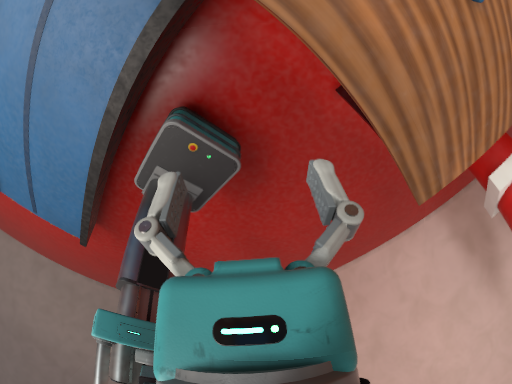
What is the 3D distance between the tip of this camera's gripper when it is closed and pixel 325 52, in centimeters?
29.1

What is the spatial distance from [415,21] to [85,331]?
511.0 cm

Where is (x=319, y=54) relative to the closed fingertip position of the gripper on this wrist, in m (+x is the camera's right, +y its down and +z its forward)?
(0.107, -0.209, 0.164)

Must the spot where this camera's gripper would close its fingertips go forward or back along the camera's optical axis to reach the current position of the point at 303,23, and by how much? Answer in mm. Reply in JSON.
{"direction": "forward", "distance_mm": 127}

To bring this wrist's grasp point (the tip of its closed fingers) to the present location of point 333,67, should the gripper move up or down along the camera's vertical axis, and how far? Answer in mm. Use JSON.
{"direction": "up", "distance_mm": 196}

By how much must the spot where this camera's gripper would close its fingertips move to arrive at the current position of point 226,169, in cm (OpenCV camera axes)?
(-15.7, -11.4, 105.7)

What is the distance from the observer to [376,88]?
0.322 meters

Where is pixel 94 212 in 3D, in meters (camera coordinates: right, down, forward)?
(-1.397, 0.177, 1.492)

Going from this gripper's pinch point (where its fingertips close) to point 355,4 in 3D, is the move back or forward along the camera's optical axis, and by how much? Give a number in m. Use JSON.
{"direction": "forward", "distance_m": 0.096}

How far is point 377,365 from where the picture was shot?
5.848 feet

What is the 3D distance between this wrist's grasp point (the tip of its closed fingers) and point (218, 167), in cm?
106.9

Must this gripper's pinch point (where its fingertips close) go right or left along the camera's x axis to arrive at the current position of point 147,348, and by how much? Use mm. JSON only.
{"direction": "left", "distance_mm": 306}

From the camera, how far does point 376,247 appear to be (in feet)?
8.792

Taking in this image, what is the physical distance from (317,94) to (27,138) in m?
1.940

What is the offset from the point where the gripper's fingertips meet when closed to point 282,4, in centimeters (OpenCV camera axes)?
(4.4, -26.0, 10.6)

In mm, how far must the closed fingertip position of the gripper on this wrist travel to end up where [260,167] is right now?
1422

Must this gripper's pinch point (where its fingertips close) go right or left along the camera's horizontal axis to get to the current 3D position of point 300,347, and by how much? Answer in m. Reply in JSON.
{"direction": "right", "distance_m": 0.017}

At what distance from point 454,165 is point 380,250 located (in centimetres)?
259.1

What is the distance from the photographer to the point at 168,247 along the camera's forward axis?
0.080m

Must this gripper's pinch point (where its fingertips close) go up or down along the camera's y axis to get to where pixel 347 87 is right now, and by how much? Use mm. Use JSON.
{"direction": "up", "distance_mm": 174}
